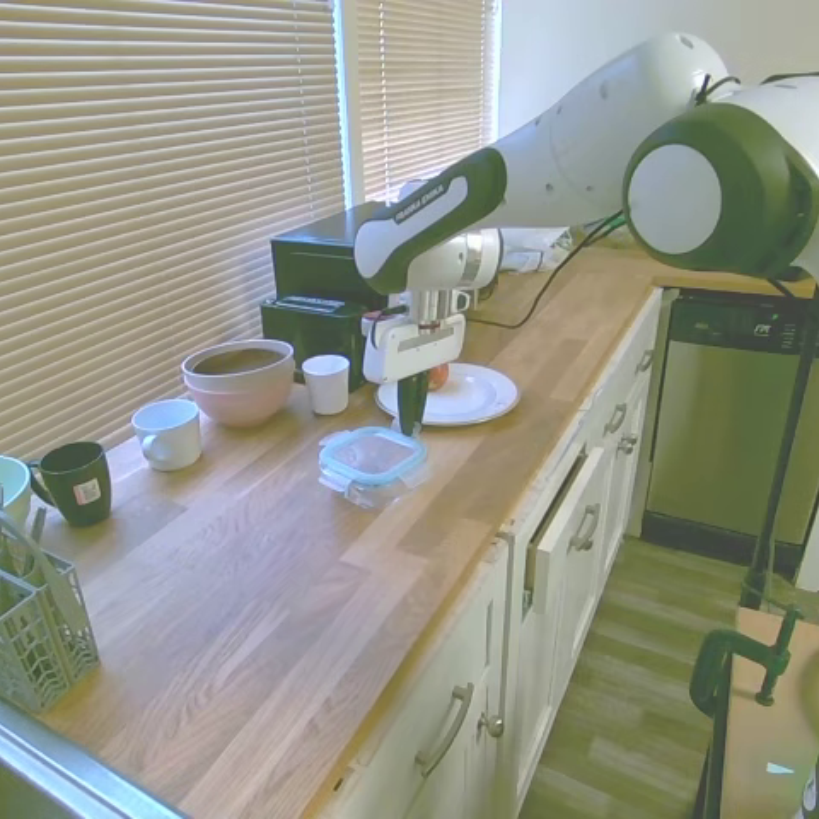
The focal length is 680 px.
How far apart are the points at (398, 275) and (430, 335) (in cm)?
20.3
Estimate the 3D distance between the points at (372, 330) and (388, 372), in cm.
6.0
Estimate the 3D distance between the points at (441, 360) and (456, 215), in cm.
35.1
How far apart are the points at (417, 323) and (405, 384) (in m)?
0.095
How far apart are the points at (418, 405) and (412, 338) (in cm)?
11.0
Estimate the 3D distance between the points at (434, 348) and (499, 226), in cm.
32.4
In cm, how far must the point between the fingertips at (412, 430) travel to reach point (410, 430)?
1.0
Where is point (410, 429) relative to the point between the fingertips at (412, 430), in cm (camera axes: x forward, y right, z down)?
-1.1, -0.3, -0.3
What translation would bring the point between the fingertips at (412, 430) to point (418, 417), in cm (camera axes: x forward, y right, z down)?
-1.5, 0.9, -2.0
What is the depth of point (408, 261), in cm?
72.7
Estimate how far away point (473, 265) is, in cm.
78.2
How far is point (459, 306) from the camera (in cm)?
94.2
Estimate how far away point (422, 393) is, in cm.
96.7
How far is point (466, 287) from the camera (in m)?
0.810
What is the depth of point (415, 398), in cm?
95.7
